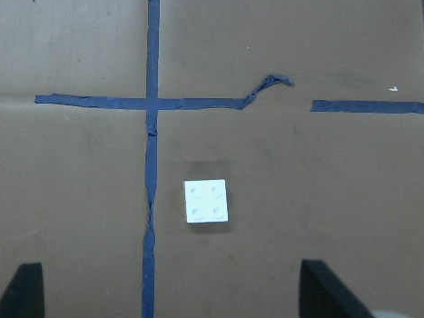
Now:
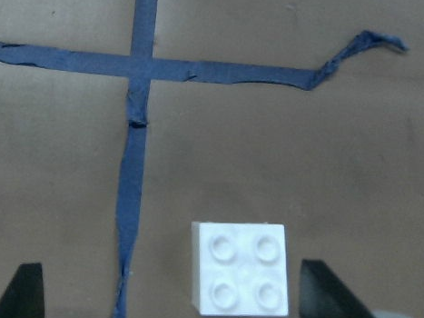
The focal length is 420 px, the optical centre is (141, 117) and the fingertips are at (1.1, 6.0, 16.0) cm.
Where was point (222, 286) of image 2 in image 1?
[196, 209]
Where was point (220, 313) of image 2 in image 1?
[196, 221]
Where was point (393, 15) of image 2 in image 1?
[286, 65]
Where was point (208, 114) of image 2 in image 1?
[188, 126]
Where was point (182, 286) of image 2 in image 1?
[180, 211]
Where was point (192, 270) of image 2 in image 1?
[184, 203]
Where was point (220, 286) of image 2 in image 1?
[195, 209]
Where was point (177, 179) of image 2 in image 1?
[174, 161]
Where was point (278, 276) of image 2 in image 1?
[222, 203]
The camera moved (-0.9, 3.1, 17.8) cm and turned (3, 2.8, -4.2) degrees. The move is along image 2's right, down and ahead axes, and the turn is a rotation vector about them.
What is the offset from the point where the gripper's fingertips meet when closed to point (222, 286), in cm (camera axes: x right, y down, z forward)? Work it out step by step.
Same point in image 1: (196, 209)
Lens distortion: small
With the camera's turn undone = (196, 209) rotated by (-3, -2.8, 4.2) degrees = (168, 235)
Parallax in x = 168 - 222 = -54 px
Pixels from centre = 168 - 141 = 27 px
Depth = (focal length × move right - pixels from centre × move ahead) / parallax = (420 × (-0.9) - 27 × 17.8) / (-54) = (-378 - 480.6) / (-54) = -858.6 / (-54) = 15.9 cm
Right of the camera = (x - centre x) × depth / focal length = (222 - 141) × 15.9 / 420 = 3.1 cm
Down from the camera = (y - centre y) × depth / focal length = (286 - 117) × 15.9 / 420 = 6.4 cm
From the fingertips = (right, down, depth) - fingertips = (3.1, 6.4, 15.9) - (1.1, 6.0, 16.0) = (2.0, 0.4, -0.1) cm
Between the fingers? yes
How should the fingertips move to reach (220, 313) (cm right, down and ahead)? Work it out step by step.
Same point in image 1: (196, 221)
Lens distortion: small
With the camera's turn undone = (196, 221) rotated by (-3, -2.8, 4.2) degrees = (167, 247)
Parallax in y = 247 - 313 = -66 px
Pixels from centre = 247 - 117 = 130 px
Depth = (focal length × move down - pixels from centre × move ahead) / parallax = (420 × 3.1 - 130 × 17.8) / (-66) = (1302 - 2314) / (-66) = -1012 / (-66) = 15.3 cm
Right of the camera = (x - centre x) × depth / focal length = (220 - 141) × 15.3 / 420 = 2.9 cm
Down from the camera = (y - centre y) × depth / focal length = (313 - 117) × 15.3 / 420 = 7.1 cm
From the fingertips = (right, down, depth) - fingertips = (2.9, 7.1, 15.3) - (1.1, 6.0, 16.0) = (1.8, 1.1, -0.7) cm
Between the fingers? maybe
